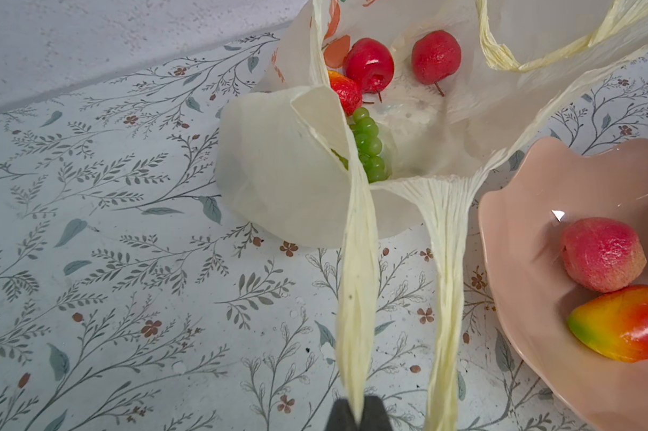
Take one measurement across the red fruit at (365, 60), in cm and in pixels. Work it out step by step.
True span: about 5.7 cm
Edges: (351, 47), (389, 83)
Span in pixels = sqrt((389 - 351)^2 + (83 - 47)^2) = 52 px
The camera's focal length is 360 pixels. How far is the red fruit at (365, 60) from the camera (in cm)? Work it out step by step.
Distance from the camera = focal length * true span / span in pixels = 360 * 5.7 / 52 = 39.5 cm
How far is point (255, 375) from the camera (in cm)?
27.4
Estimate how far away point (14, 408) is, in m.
0.259
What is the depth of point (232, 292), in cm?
30.8
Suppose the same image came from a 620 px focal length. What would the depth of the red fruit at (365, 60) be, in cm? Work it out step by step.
Distance from the camera = focal length * true span / span in pixels = 620 * 5.7 / 52 = 68.0 cm
